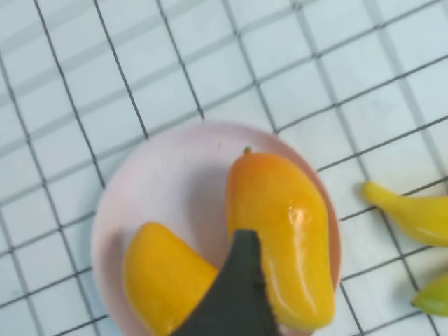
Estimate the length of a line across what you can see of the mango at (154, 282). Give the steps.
True size: about 5.7 cm
Edge pixels: (133, 310), (186, 244)
Apparent size = sqrt((186 - 133)^2 + (310 - 244)^2) = 85 px
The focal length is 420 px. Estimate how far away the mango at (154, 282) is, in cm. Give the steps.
Depth = focal length * true size / apparent size = 420 * 5.7 / 85 = 28.2 cm
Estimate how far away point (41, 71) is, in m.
0.361
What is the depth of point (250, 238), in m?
0.107
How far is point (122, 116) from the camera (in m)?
0.345
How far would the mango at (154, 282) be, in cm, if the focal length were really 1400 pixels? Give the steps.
Depth = focal length * true size / apparent size = 1400 * 5.7 / 85 = 93.9 cm
